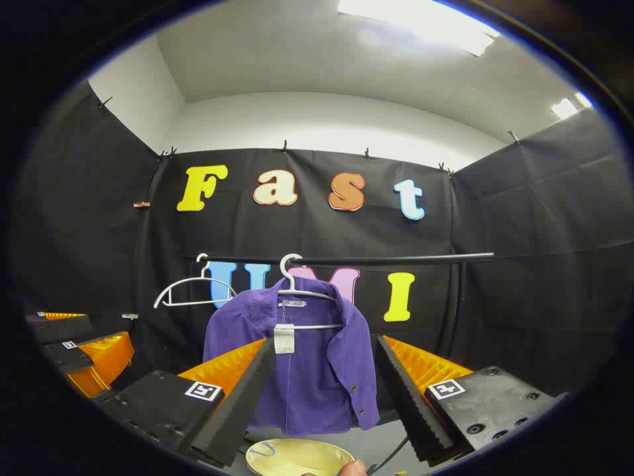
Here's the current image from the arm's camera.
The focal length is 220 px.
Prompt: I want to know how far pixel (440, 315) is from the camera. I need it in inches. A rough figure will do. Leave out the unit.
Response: 41

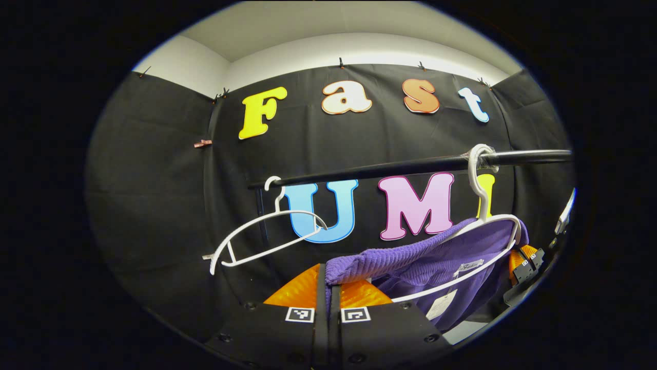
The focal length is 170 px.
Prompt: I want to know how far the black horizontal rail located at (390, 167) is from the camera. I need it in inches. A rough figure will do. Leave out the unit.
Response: 7

